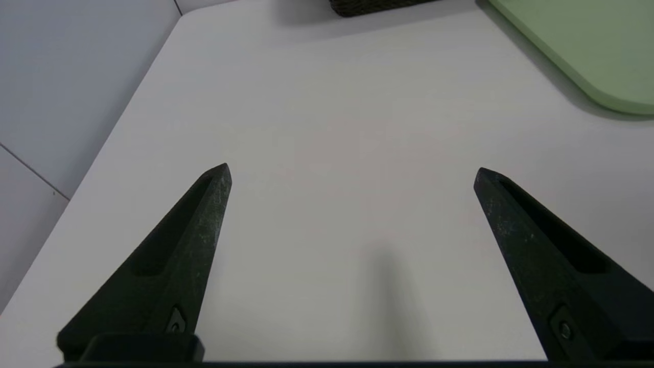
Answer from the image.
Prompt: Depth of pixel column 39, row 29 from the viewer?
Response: approx. 11.1 inches

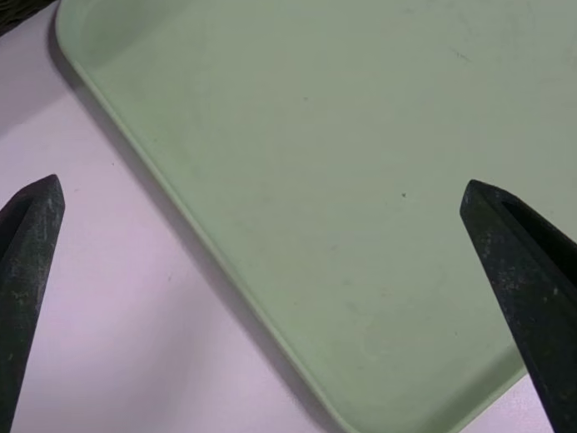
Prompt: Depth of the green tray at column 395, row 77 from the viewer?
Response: approx. 10.6 inches

